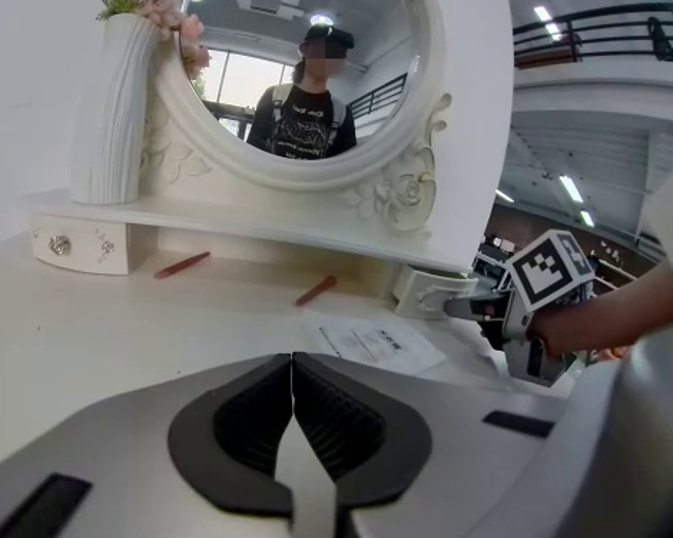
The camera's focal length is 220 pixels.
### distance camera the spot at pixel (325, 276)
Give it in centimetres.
Roughly 39 centimetres.

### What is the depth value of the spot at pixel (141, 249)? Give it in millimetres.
Approximately 221 millimetres.

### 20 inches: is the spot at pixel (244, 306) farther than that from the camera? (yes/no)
No.

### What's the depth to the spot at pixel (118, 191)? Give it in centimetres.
16 centimetres or so.

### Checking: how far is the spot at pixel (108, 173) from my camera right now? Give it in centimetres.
It's roughly 14 centimetres from the lens.

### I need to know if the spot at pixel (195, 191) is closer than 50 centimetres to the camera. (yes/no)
Yes.

